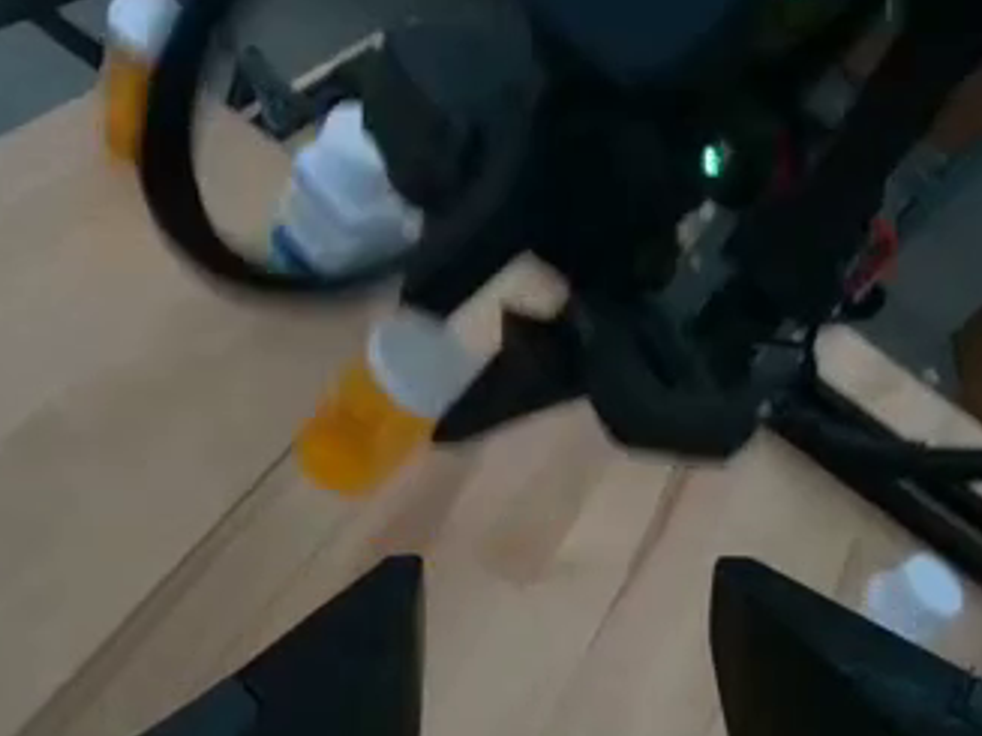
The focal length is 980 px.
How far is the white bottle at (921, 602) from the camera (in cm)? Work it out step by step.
Physical span ≈ 4.7 cm
Edges: (885, 571), (946, 624)
Span in pixels = √((946 − 885)² + (624 − 571)²) = 81 px
Distance from the camera = focal length × physical span / span in pixels = 980 × 4.7 / 81 = 56.9 cm
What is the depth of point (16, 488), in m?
0.35
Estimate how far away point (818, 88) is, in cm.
27.6
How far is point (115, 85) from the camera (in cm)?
44.0
